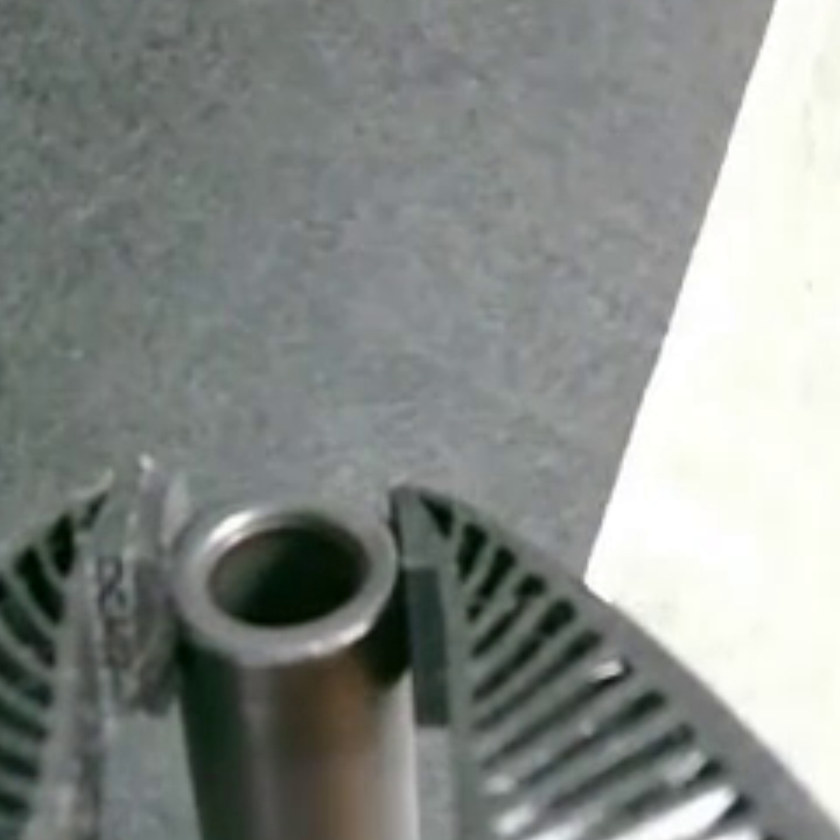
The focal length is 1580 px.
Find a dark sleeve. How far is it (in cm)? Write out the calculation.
Location: (295, 733)
Opposite edges: (185, 737), (415, 716)
Apparent span = √((415 − 185)² + (737 − 716)²) = 231 px
Real span ≈ 1.8 cm
Depth = focal length × real span ÷ apparent span = 1580 × 1.8 ÷ 231 = 12.3 cm
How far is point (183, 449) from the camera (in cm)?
26.0
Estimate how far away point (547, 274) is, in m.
0.29
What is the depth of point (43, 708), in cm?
10.0
